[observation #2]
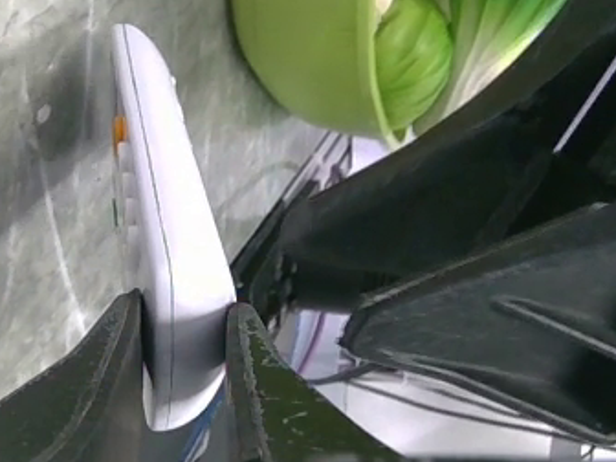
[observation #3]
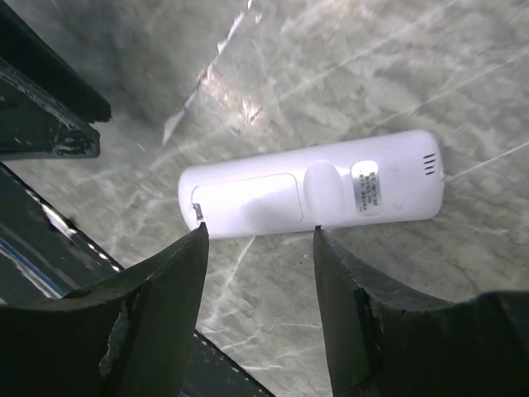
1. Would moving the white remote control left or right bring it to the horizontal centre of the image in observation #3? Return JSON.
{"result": "left"}
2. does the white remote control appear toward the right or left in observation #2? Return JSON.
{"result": "left"}
